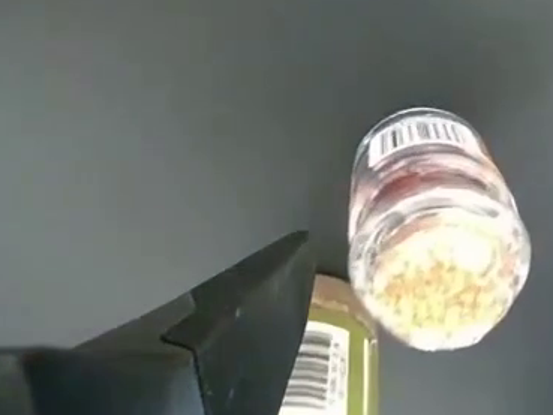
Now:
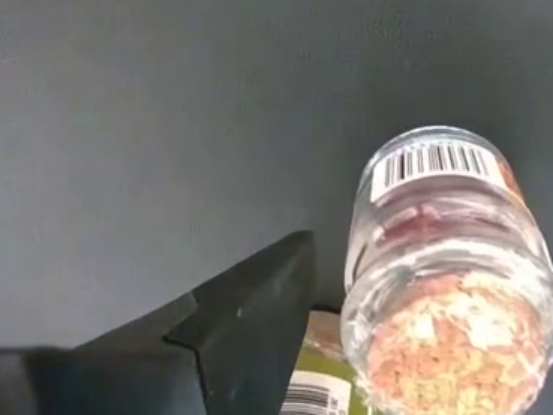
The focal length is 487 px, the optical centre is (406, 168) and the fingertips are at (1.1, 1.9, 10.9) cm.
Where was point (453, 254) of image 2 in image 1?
[437, 201]
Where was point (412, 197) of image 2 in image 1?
[404, 160]
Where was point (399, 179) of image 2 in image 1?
[392, 147]
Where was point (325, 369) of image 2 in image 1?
[329, 320]
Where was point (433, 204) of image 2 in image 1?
[420, 166]
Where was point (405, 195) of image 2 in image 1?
[397, 160]
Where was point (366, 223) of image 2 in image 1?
[364, 186]
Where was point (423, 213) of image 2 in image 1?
[411, 173]
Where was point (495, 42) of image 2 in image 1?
[468, 36]
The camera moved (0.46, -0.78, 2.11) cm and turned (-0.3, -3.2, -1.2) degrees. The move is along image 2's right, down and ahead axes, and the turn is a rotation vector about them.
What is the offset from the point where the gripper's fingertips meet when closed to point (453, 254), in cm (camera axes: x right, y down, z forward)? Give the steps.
Match in image 1: (437, 201)
Lens distortion: small
Without the rotation = (437, 201) rotated by (0.3, 3.2, 1.2) degrees = (464, 200)
Shift in y = 200 - 254 = -54 px
Pixels from centre = 200 - 168 = 32 px
Depth = (focal length * move down - pixels from centre * move ahead) / shift = (487 * (-0.78) - 32 * 2.11) / (-54) = (-379.86 - 67.52) / (-54) = -447.38 / (-54) = 8.3 cm
Right of the camera = (x - centre x) * depth / focal length = (453 - 406) * 8.3 / 487 = 0.8 cm
Down from the camera = (y - centre y) * depth / focal length = (254 - 168) * 8.3 / 487 = 1.5 cm
Offset = (right, down, depth) - fingertips = (0.8, 1.5, 8.3) - (1.1, 1.9, 10.9) = (-0.3, -0.4, -2.6) cm
Between the fingers? maybe
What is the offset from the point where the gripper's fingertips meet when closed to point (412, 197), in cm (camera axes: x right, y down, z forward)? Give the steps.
Match in image 1: (404, 160)
Lens distortion: small
Without the rotation = (404, 160) rotated by (0.3, 3.2, 1.2) degrees = (431, 158)
Shift in y = 158 - 197 = -39 px
Pixels from centre = 158 - 168 = -10 px
Depth = (focal length * move down - pixels from centre * move ahead) / shift = (487 * (-0.78) - (-10) * 2.11) / (-39) = (-379.86 - (-21.1)) / (-39) = -358.76 / (-39) = 9.2 cm
Right of the camera = (x - centre x) * depth / focal length = (412 - 406) * 9.2 / 487 = 0.1 cm
Down from the camera = (y - centre y) * depth / focal length = (197 - 168) * 9.2 / 487 = 0.5 cm
Offset = (right, down, depth) - fingertips = (0.1, 0.5, 9.2) - (1.1, 1.9, 10.9) = (-1.0, -1.4, -1.7) cm
Between the fingers? no
